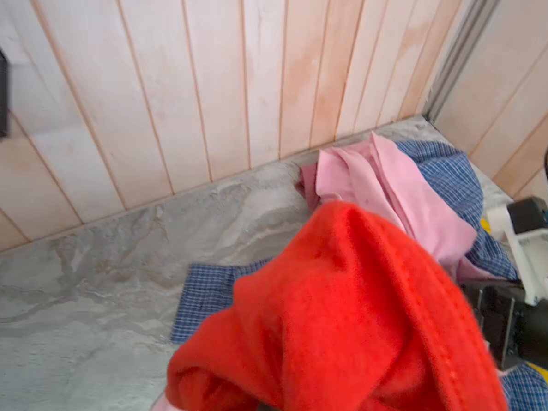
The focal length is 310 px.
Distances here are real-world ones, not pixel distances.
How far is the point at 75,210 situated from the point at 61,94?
0.174 meters

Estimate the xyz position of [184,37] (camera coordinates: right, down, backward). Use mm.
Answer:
(-108, -192, -385)

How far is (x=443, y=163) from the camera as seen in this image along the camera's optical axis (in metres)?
0.423

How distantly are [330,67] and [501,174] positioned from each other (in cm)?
43.8

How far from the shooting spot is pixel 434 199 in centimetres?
35.7

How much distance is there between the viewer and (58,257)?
1.564 feet

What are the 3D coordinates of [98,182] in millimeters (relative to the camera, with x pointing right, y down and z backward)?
(-250, -32, -474)

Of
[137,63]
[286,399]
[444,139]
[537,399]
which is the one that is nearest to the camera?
[286,399]

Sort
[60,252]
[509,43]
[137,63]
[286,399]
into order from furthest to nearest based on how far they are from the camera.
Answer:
[509,43] → [60,252] → [137,63] → [286,399]

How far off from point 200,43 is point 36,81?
0.181 meters

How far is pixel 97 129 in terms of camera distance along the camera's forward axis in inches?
16.60

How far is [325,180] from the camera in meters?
0.487

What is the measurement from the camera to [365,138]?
2.147 ft

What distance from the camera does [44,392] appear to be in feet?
1.249

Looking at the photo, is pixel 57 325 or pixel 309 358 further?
pixel 57 325

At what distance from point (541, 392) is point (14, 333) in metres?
0.605

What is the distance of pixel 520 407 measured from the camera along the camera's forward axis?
310mm

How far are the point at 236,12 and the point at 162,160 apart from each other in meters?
0.231

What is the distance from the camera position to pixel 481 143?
2.076 ft

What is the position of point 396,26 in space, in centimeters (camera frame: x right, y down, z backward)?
(21.2, -28.9, -50.7)

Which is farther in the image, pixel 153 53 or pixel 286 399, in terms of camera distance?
pixel 153 53

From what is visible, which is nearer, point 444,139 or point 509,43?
point 509,43

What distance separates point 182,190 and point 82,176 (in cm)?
14.6
